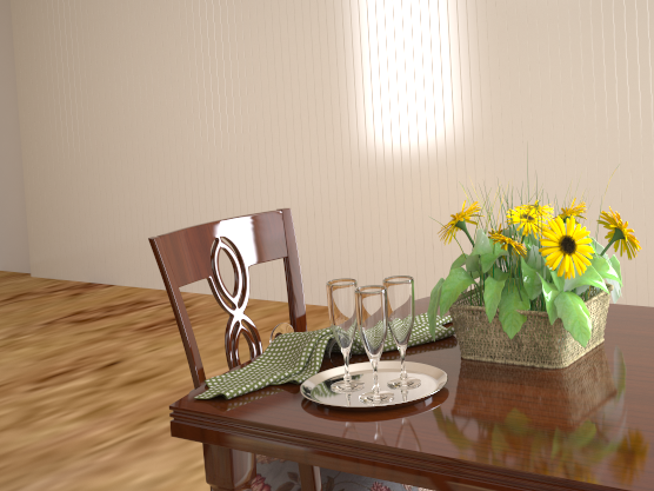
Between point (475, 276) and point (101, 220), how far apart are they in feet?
16.6

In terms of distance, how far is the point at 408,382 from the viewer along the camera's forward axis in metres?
1.45

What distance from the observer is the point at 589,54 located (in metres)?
4.29

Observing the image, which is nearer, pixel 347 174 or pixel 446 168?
pixel 446 168

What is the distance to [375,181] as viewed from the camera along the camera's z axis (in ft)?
16.8

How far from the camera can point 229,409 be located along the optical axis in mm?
1426

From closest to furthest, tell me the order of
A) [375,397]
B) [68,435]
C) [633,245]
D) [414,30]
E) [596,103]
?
[375,397] < [633,245] < [68,435] < [596,103] < [414,30]

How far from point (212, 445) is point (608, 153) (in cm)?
323

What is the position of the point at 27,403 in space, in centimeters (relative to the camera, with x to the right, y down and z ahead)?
(-113, 59, 421)

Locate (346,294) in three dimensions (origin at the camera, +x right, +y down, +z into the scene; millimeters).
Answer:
(27, 66, 1429)

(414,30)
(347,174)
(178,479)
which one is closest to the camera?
(178,479)

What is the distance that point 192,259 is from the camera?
181cm

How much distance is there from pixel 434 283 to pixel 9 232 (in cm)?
333

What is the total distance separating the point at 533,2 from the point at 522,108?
47 centimetres

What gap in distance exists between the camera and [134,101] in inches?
239

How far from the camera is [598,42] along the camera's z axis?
4.26 m

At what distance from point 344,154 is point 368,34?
0.62 metres

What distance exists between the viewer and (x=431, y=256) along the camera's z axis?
498 centimetres

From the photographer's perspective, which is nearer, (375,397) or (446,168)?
(375,397)

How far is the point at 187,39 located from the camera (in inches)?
226

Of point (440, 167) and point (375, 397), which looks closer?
point (375, 397)

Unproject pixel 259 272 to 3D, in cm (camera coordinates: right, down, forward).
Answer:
(-36, 14, 569)

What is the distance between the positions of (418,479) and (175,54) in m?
4.87
